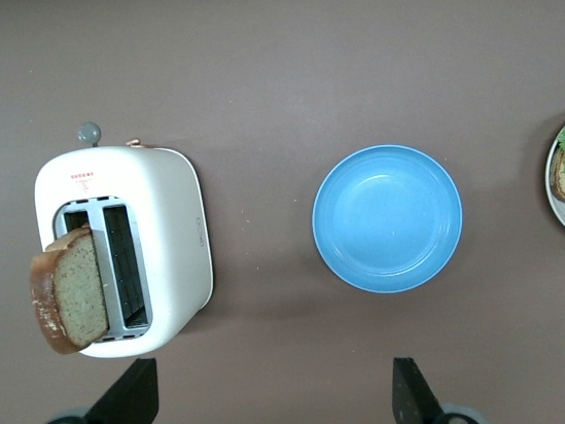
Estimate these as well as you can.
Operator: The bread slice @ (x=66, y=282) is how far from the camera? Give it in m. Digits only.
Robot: 0.356
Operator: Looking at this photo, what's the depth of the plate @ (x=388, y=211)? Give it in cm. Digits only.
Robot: 54.5
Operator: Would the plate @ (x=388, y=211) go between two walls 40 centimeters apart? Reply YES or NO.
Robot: YES
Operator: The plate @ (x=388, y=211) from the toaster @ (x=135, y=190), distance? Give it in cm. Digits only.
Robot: 32.1
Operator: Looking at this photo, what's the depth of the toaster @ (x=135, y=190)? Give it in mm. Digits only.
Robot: 399
